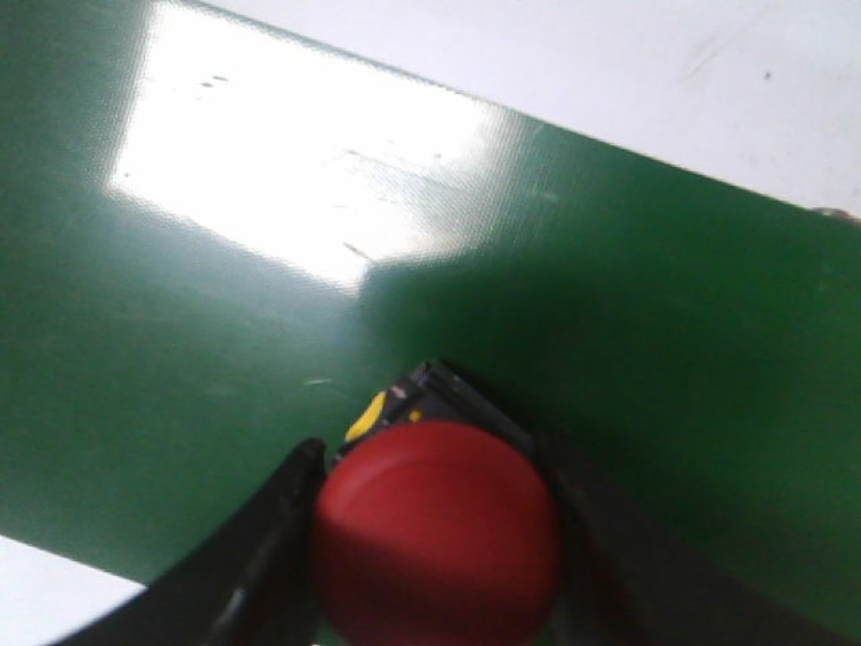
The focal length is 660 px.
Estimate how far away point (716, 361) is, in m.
0.17
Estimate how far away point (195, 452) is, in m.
0.17
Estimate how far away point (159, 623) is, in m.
0.07
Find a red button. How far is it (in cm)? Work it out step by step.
Pixel: (437, 544)
Endpoints: (314, 533), (558, 533)
Span in pixels = 558 - 314 = 244 px
True span ≈ 3.3 cm
Distance from the camera = focal length · true span / span in pixels = 660 · 3.3 / 244 = 8.9 cm
